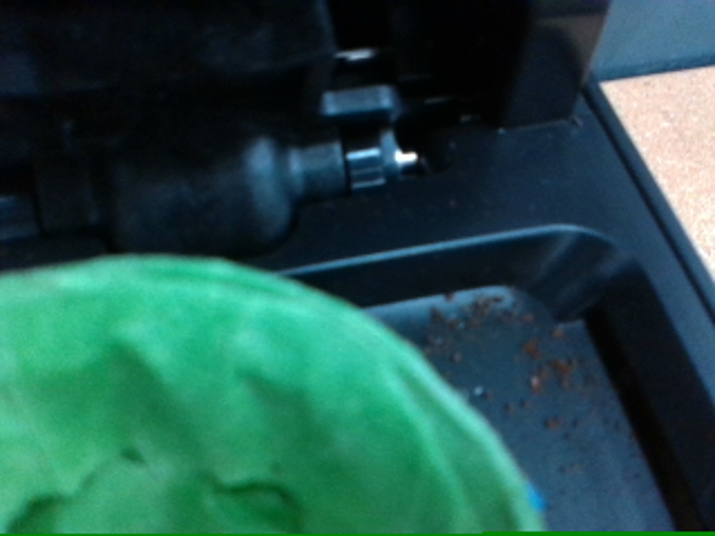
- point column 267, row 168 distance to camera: 3.3 inches
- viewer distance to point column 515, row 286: 3.6 inches
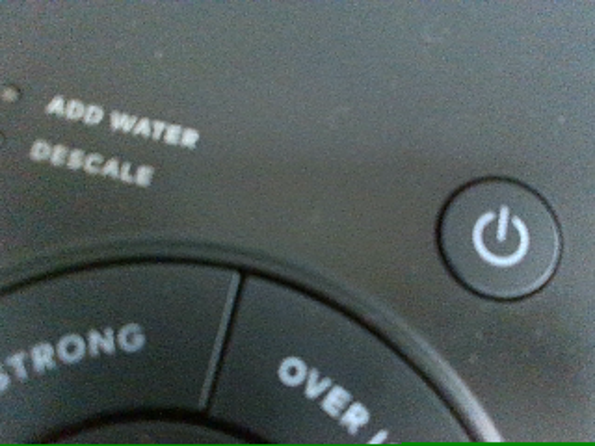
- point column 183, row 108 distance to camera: 2.2 inches
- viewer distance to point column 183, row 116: 2.2 inches
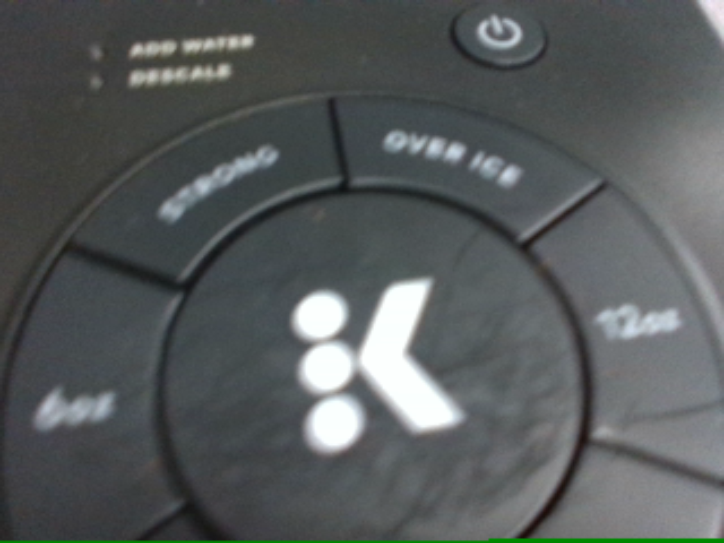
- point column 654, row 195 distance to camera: 3.1 inches
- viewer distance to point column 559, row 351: 2.6 inches
